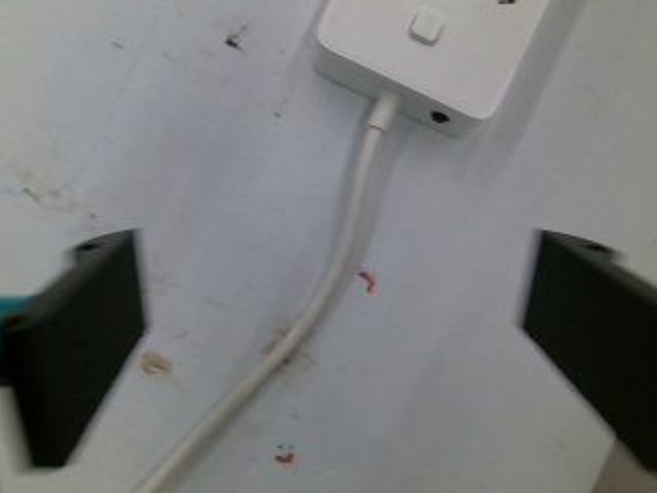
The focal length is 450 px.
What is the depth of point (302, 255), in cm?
22.1
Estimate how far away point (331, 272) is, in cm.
21.6
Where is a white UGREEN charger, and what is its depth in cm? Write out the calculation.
Location: (434, 50)
Edge pixels: (317, 67), (516, 67)
Apparent span = 516 - 317 = 199 px
Actual span ~ 8.8 cm
Distance from the camera = focal length * actual span / apparent span = 450 * 8.8 / 199 = 19.9 cm
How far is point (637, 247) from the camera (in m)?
0.22
